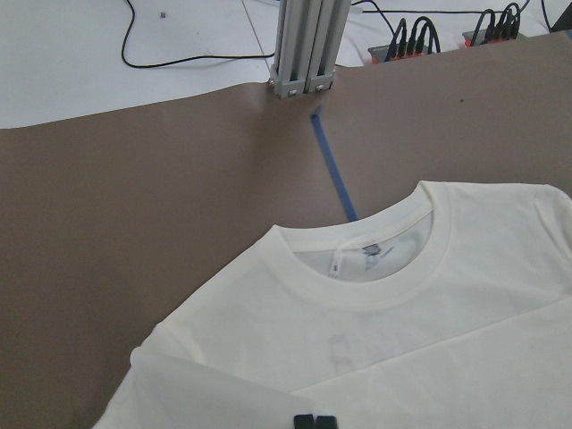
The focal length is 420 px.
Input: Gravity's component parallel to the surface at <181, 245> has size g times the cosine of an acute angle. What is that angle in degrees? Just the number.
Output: 90
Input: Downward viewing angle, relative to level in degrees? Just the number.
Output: 63
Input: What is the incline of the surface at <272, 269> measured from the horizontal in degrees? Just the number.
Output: 1
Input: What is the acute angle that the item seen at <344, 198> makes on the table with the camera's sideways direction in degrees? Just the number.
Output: 77
